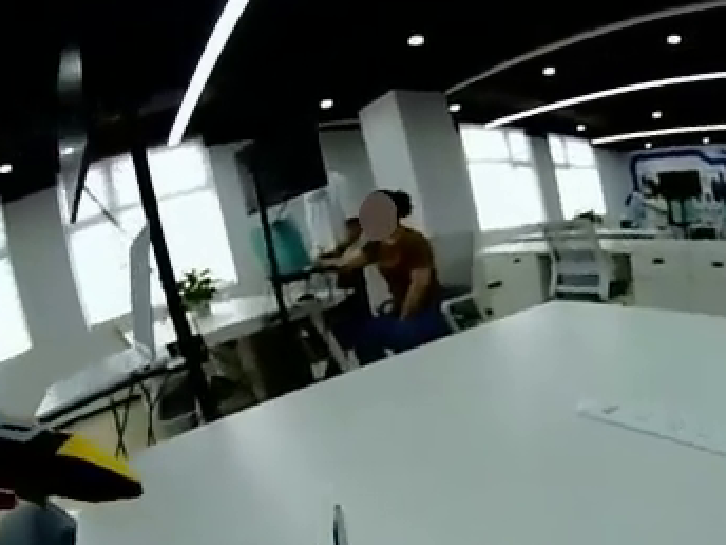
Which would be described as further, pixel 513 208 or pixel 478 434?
pixel 513 208

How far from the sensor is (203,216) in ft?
14.150

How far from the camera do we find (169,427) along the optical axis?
202.7 cm

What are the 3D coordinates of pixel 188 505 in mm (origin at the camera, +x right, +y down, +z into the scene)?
(-194, 245, 410)

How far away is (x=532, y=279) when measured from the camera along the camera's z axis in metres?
3.054

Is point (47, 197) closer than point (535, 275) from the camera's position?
No

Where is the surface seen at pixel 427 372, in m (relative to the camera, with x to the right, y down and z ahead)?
(0.108, 0.166, 0.725)

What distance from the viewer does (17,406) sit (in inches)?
126.46

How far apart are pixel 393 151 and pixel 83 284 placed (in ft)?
10.627

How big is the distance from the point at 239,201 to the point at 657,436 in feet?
14.818

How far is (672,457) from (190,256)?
14.385 ft

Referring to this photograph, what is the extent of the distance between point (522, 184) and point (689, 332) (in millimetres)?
5314

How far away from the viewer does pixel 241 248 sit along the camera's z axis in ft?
14.643

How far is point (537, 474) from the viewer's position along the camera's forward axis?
14.16 inches

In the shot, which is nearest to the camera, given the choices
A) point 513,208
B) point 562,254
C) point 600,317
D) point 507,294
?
point 600,317

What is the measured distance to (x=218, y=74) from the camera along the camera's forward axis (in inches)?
135.30

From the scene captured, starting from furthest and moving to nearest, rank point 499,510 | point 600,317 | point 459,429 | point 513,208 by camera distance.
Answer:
point 513,208
point 600,317
point 459,429
point 499,510

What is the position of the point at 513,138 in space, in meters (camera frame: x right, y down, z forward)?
(1.995, -1.921, 5.662)

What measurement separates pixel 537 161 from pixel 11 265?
20.765 feet

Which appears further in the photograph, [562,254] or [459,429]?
[562,254]

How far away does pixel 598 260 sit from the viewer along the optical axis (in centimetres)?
259.5

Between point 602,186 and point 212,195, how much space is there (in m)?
5.253

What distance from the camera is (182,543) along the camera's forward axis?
1.110 ft
